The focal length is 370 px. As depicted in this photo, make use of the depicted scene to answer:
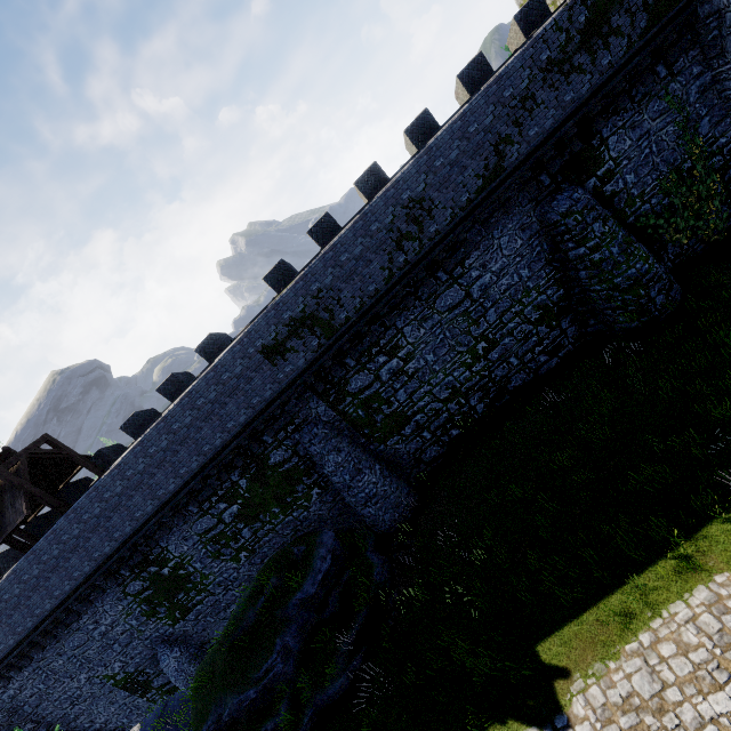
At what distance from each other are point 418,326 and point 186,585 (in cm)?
1697

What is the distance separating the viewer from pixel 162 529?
16.7 meters

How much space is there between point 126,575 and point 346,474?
12157mm

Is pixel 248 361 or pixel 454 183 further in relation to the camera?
pixel 248 361

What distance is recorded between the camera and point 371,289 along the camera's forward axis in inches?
538

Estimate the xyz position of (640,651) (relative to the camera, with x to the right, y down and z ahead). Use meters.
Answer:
(5.88, 6.12, 7.82)

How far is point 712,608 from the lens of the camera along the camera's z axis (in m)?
7.50

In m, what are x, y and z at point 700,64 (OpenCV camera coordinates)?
(11.67, -10.47, 12.72)

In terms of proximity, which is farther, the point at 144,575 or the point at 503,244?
the point at 144,575

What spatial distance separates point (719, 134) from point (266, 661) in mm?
25049

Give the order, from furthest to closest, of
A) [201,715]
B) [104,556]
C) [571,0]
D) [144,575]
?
[144,575] > [104,556] > [201,715] > [571,0]

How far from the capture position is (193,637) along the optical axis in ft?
63.4

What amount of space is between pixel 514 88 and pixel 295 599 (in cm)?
1921

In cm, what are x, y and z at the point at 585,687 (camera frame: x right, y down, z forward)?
(485, 709, 805)

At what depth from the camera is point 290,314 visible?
13.7 meters

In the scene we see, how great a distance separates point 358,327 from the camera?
14.2 metres

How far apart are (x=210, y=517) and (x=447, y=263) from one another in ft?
50.3

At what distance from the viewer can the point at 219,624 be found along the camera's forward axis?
19.2m

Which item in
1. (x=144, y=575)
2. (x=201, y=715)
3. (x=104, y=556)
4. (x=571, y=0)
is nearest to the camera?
(x=571, y=0)

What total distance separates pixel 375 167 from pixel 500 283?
7567mm

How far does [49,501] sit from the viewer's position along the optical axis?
16219 mm

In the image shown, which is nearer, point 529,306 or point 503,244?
point 503,244

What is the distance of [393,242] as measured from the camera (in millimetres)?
13188
